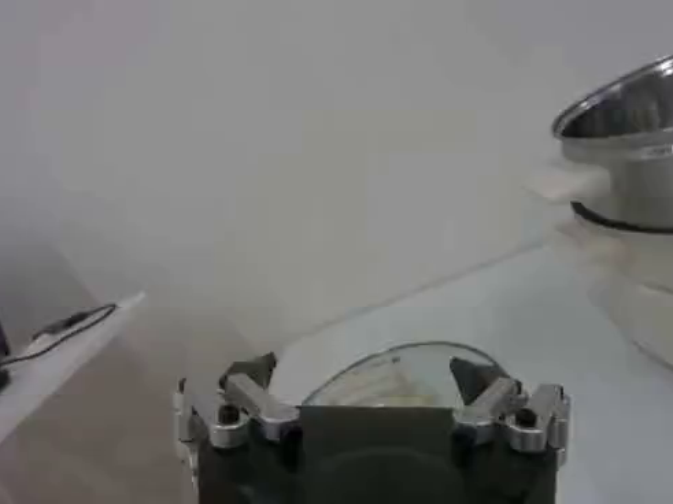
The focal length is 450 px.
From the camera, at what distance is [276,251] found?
76.4 cm

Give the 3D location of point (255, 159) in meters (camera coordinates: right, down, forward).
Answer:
(-0.125, -0.144, 0.706)

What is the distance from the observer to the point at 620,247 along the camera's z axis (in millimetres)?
349

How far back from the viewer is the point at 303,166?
0.702 metres

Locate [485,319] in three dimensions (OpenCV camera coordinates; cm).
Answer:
(20.0, 9.1, 60.0)

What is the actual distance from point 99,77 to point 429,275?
0.599 m

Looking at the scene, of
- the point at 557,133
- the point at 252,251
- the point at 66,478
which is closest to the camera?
the point at 557,133

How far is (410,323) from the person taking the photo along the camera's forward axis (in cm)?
68.0

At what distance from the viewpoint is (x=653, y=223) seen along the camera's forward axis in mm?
312

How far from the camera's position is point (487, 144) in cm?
66.0

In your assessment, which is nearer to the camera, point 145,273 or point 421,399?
point 421,399

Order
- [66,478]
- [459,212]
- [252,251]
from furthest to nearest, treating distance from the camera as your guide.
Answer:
1. [66,478]
2. [252,251]
3. [459,212]

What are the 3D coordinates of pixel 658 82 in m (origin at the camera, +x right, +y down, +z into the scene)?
(0.324, -0.170, 0.446)

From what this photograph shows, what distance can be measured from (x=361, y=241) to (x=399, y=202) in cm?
9.1

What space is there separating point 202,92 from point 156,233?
252mm

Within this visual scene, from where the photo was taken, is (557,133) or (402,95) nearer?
(557,133)

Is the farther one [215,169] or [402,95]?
[215,169]

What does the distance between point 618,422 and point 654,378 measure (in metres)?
0.057

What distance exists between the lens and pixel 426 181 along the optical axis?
2.268ft

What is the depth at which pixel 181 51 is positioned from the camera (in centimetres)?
65.4

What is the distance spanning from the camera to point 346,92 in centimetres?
65.3

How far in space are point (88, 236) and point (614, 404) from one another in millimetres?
800

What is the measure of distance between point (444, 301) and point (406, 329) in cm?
7.5
